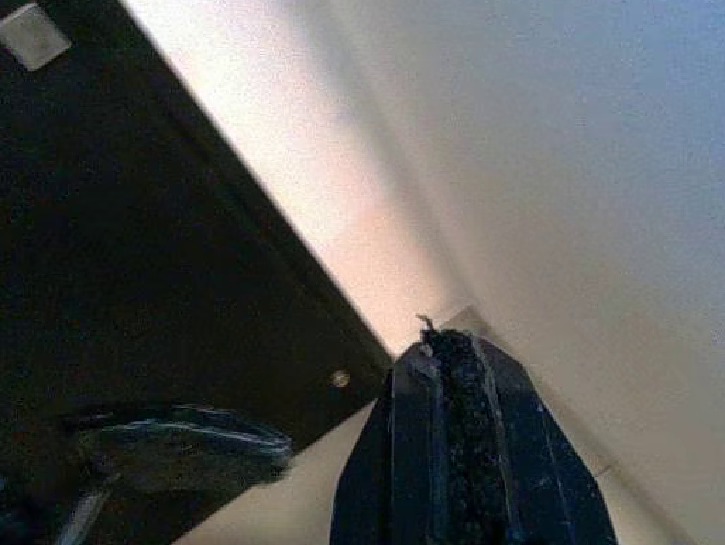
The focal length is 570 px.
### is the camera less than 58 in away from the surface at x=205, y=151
Yes

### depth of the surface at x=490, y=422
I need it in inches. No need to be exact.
~3 in

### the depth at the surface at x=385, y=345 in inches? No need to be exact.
~41 in

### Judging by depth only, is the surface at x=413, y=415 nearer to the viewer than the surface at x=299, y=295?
Yes

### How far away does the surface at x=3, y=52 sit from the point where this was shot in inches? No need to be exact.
~22 in

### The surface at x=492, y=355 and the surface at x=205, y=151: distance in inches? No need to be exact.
~26 in

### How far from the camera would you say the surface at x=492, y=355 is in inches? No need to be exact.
~4 in

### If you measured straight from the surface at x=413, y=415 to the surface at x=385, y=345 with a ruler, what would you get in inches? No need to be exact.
~38 in

